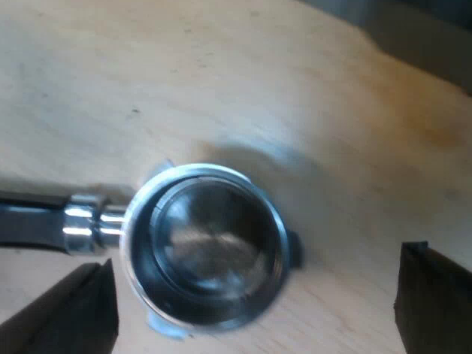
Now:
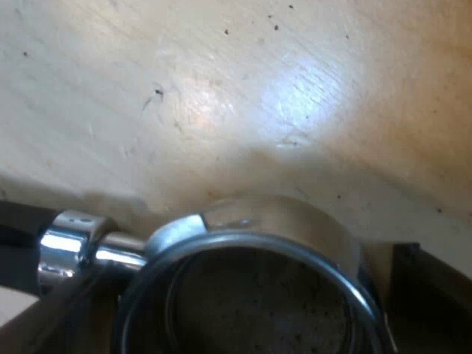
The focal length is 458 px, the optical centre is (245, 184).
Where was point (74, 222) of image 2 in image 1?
[85, 198]
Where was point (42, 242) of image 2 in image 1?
[65, 212]
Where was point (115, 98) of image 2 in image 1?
[106, 118]
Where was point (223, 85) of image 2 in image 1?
[175, 103]
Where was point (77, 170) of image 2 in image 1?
[81, 169]
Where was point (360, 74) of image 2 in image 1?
[255, 89]
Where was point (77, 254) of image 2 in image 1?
[89, 218]
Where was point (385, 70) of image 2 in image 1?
[268, 85]
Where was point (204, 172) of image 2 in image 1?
[168, 160]
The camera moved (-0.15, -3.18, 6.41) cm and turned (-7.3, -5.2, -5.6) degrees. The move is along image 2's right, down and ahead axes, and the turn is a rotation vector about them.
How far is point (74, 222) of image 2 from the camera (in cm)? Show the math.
Same point in image 1: (85, 198)
Lens distortion: small
Corrected for the turn = (85, 198) rotated by (7.3, 5.2, 5.6) degrees = (132, 127)
Parallax in y = 127 − 222 = -95 px
Pixels from centre = 127 − 184 = -57 px
Depth = (focal length × move down − pixels from centre × move ahead) ÷ parallax = (458 × (-3.18) − (-57) × 6.41) ÷ (-95) = (-1456.44 − (-365.37)) ÷ (-95) = -1091.07 ÷ (-95) = 11.5 cm
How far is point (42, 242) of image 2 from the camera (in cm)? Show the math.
Same point in image 1: (65, 212)
Lens distortion: small
Corrected for the turn = (65, 212) rotated by (7.3, 5.2, 5.6) degrees = (112, 138)
Parallax in y = 138 − 242 = -104 px
Pixels from centre = 138 − 184 = -46 px
Depth = (focal length × move down − pixels from centre × move ahead) ÷ parallax = (458 × (-3.18) − (-46) × 6.41) ÷ (-104) = (-1456.44 − (-294.86)) ÷ (-104) = -1161.58 ÷ (-104) = 11.2 cm
